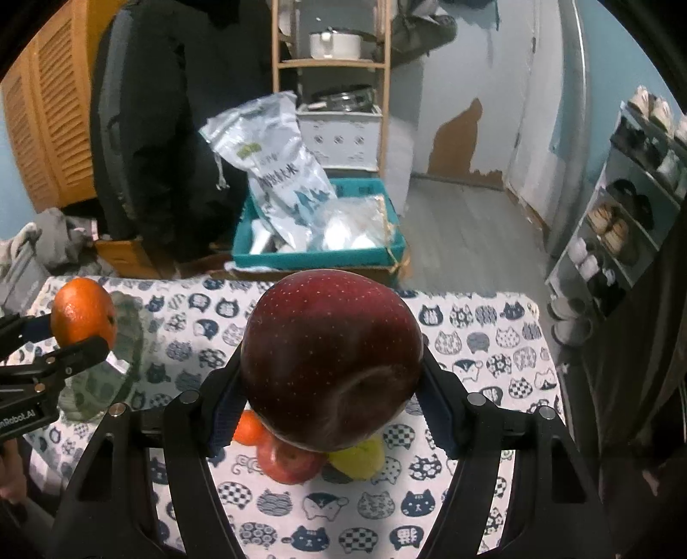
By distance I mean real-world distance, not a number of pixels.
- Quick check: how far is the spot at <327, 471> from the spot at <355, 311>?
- around 10.7 in
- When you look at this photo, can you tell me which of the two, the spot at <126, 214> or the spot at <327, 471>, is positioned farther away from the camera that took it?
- the spot at <126, 214>
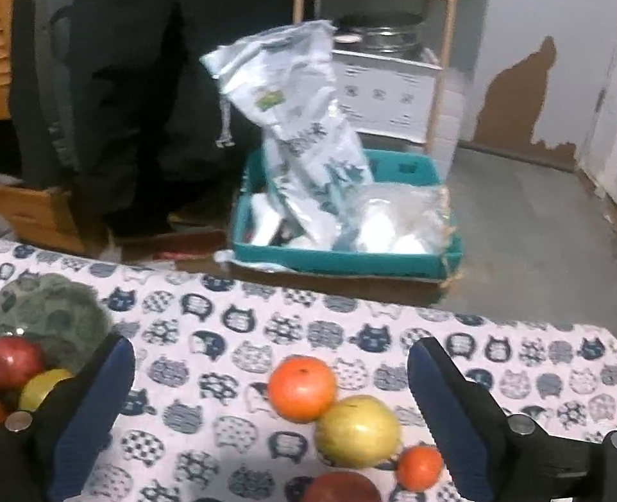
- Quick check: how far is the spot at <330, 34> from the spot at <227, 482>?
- around 24.7 in
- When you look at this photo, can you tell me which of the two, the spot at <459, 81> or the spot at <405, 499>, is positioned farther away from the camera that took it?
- the spot at <459, 81>
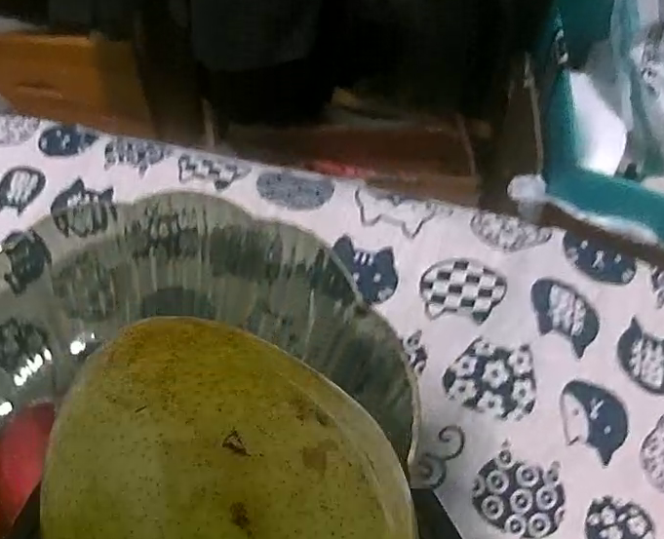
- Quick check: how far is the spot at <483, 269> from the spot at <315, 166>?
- around 18.0 in
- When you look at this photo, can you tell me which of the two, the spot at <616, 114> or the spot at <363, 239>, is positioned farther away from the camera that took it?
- the spot at <616, 114>
